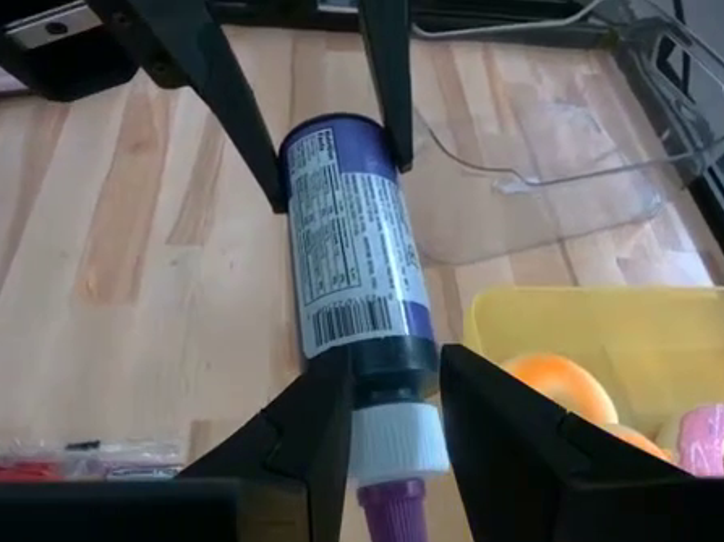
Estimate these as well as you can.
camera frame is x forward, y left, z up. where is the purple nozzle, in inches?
(4.1, -0.2, -1.7)

